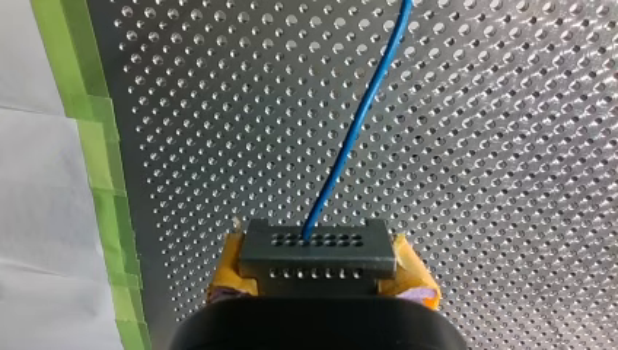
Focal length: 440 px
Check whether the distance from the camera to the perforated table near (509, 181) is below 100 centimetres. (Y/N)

Y

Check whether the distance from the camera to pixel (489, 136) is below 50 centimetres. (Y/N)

Y

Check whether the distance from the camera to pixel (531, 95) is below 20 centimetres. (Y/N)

N

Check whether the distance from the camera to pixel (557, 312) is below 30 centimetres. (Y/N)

N

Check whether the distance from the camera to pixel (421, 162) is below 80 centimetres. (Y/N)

Y

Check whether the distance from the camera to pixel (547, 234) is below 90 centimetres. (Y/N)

Y

